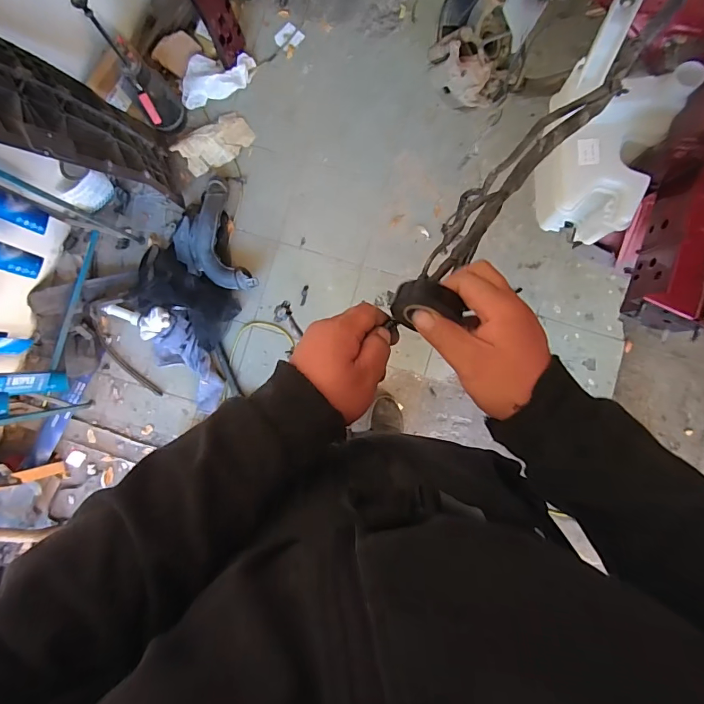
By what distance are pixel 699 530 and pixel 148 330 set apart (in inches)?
55.73

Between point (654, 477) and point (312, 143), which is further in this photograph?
point (312, 143)

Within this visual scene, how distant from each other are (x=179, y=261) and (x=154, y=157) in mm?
329

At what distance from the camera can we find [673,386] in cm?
140.4

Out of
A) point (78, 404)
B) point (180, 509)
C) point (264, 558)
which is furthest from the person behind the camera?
point (78, 404)

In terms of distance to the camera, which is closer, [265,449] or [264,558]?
[264,558]

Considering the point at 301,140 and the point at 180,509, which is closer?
the point at 180,509

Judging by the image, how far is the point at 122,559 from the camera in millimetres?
287

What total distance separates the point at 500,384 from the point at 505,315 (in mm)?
54

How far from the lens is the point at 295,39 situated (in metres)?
1.45

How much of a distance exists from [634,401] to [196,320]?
4.701 feet

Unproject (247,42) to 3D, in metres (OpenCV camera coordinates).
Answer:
(-0.374, -1.103, 1.439)

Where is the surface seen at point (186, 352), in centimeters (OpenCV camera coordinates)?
(-54.4, -0.4, 138.8)

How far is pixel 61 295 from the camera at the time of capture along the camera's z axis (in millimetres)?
1379

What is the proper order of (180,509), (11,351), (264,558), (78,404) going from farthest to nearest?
(78,404) → (11,351) → (180,509) → (264,558)

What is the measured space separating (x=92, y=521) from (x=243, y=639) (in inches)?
6.07

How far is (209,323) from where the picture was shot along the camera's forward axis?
139.5cm

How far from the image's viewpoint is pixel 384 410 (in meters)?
1.40

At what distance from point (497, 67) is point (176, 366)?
1.27 metres

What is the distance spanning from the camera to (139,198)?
142.4 centimetres

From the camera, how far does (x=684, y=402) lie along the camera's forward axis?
1.41 m

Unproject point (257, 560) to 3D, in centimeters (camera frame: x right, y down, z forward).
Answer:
(-6.0, 13.0, 27.6)

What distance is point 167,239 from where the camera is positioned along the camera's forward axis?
1.43 m
